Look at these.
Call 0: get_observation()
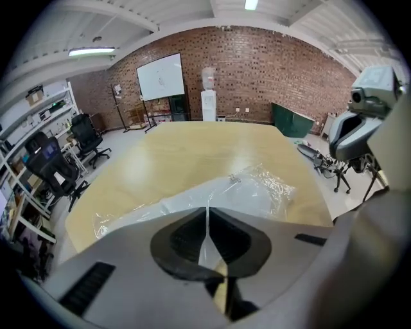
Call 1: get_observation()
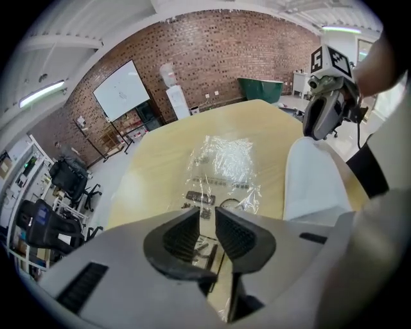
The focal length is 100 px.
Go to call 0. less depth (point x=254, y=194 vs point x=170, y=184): point x=254, y=194
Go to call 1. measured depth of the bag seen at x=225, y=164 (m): 0.198
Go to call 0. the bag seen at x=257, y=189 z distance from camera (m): 0.155
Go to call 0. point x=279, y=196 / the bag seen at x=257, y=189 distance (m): 0.046
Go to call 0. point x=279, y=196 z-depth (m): 0.145
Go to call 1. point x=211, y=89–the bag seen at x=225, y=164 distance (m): 2.646
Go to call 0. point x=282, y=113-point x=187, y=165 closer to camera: point x=187, y=165
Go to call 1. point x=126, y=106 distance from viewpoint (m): 1.569
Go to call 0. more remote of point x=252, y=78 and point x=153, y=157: point x=252, y=78
